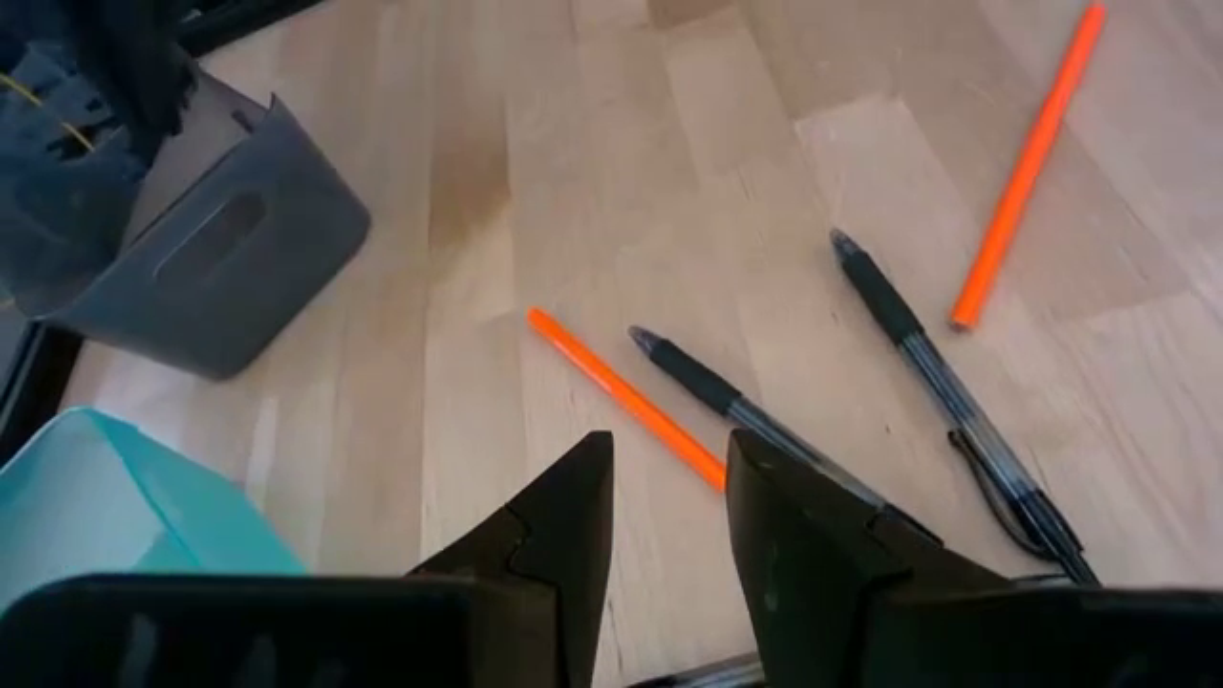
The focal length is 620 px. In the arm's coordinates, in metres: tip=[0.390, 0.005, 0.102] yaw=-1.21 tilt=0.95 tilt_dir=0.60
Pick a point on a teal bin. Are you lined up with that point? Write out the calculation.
Teal bin: at (111, 505)
Spot straight below the gripper: (758, 582)
Gap right in the image: about -0.268 m
Gap up in the image: about 0.042 m
Image right, in the arm's axes = (cos(yaw), sin(yaw)) = (cos(-1.21), sin(-1.21)) = (0.353, -0.936)
Image up, in the arm's axes = (-sin(yaw), cos(yaw)) = (0.936, 0.353)
Move = gap right * image right + gap up * image up = -0.268 * (0.353, -0.936) + 0.042 * (0.936, 0.353) = (-0.055, 0.266) m
Goal = tip + move = (0.390, 0.005) + (-0.055, 0.266) = (0.335, 0.271) m
Distance to move = sqrt((-0.055)^2 + 0.266^2) = 0.272 m
Lined up (within 0.02 m)? 0.272 >= 0.02, so no
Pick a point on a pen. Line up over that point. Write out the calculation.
Pen: at (1017, 499)
Spot straight below the gripper: (758, 582)
Gap right in the image: about 0.079 m
Gap up in the image: about 0.016 m
Image right, in the arm's axes = (cos(yaw), sin(yaw)) = (cos(-1.21), sin(-1.21)) = (0.353, -0.936)
Image up, in the arm's axes = (-sin(yaw), cos(yaw)) = (0.936, 0.353)
Move = gap right * image right + gap up * image up = 0.079 * (0.353, -0.936) + 0.016 * (0.936, 0.353) = (0.043, -0.068) m
Goal = tip + move = (0.390, 0.005) + (0.043, -0.068) = (0.433, -0.063) m
Distance to move = sqrt(0.043^2 + (-0.068)^2) = 0.080 m
Lined up before the move (within 0.02 m)? 0.080 >= 0.02, so no
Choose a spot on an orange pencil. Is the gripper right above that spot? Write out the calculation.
Orange pencil: at (965, 314)
Spot straight below the gripper: (758, 582)
Gap right in the image: about 0.082 m
Gap up in the image: about 0.081 m
Image right, in the arm's axes = (cos(yaw), sin(yaw)) = (cos(-1.21), sin(-1.21)) = (0.353, -0.936)
Image up, in the arm's axes = (-sin(yaw), cos(yaw)) = (0.936, 0.353)
Move = gap right * image right + gap up * image up = 0.082 * (0.353, -0.936) + 0.081 * (0.936, 0.353) = (0.105, -0.048) m
Goal = tip + move = (0.390, 0.005) + (0.105, -0.048) = (0.495, -0.043) m
Distance to move = sqrt(0.105^2 + (-0.048)^2) = 0.115 m
Lined up (within 0.02 m)? 0.115 >= 0.02, so no
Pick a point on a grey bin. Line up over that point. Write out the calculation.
Grey bin: at (236, 249)
Spot straight below the gripper: (758, 582)
Gap right in the image: about -0.210 m
Gap up in the image: about 0.146 m
Image right, in the arm's axes = (cos(yaw), sin(yaw)) = (cos(-1.21), sin(-1.21)) = (0.353, -0.936)
Image up, in the arm's axes = (-sin(yaw), cos(yaw)) = (0.936, 0.353)
Move = gap right * image right + gap up * image up = -0.210 * (0.353, -0.936) + 0.146 * (0.936, 0.353) = (0.063, 0.248) m
Goal = tip + move = (0.390, 0.005) + (0.063, 0.248) = (0.453, 0.253) m
Distance to move = sqrt(0.063^2 + 0.248^2) = 0.256 m
Lined up before the move (within 0.02 m)? 0.256 >= 0.02, so no
